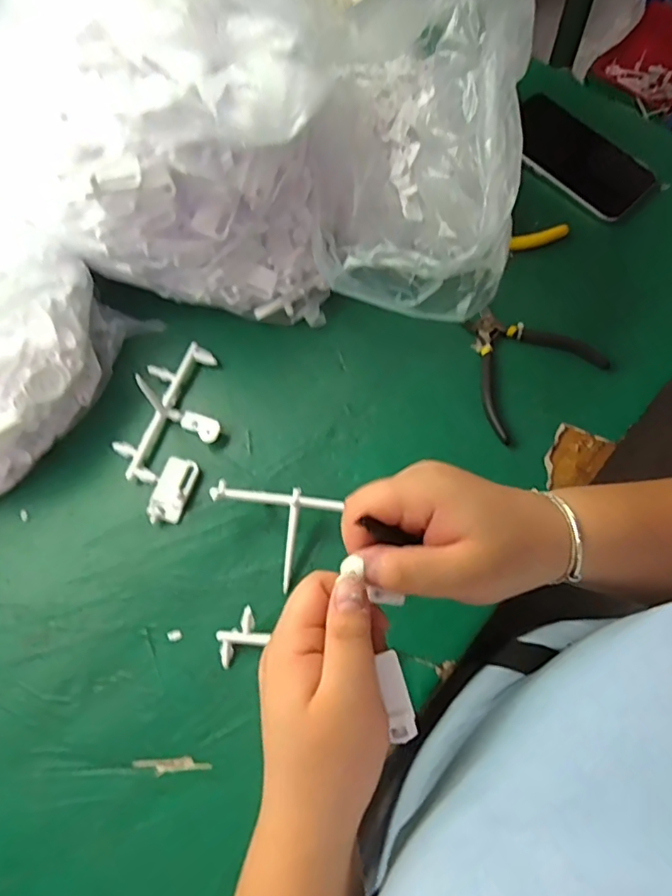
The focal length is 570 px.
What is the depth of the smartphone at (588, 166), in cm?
51.6
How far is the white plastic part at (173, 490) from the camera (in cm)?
43.4
